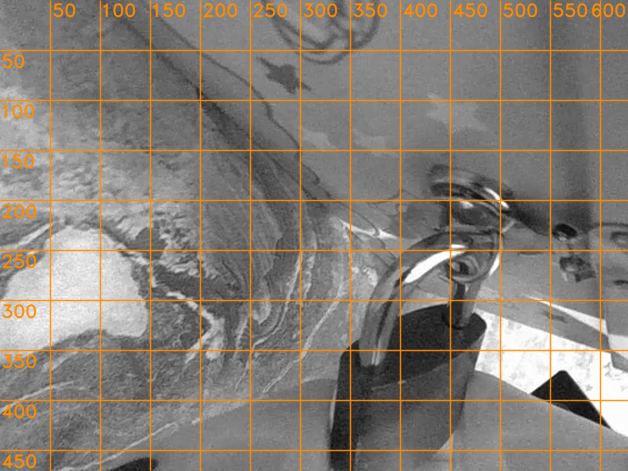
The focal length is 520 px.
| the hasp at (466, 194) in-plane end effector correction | 0.01 metres to the right; 0.05 metres up |
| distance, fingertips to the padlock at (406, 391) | 0.02 metres |
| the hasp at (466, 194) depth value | 0.07 metres |
